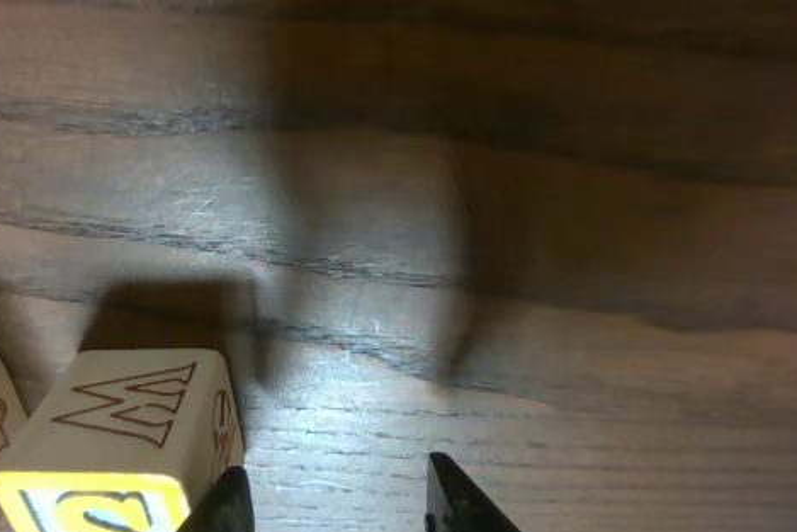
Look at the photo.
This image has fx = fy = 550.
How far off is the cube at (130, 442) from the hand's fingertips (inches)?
Approx. 1.3 in
